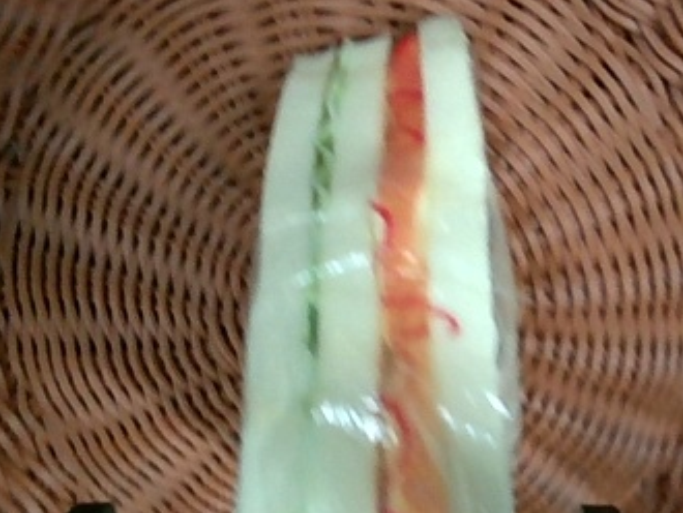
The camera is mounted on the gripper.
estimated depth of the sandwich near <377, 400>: 14.4 centimetres
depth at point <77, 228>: 24.1 centimetres
